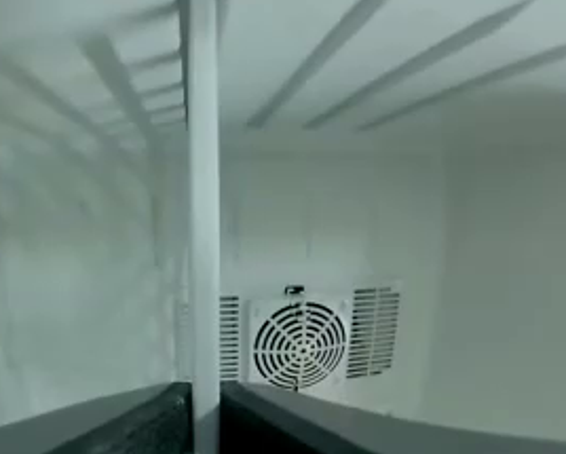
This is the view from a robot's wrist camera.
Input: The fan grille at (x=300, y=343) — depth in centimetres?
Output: 27 cm.
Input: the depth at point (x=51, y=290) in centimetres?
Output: 21 cm.
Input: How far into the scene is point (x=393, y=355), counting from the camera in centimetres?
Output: 30 cm.
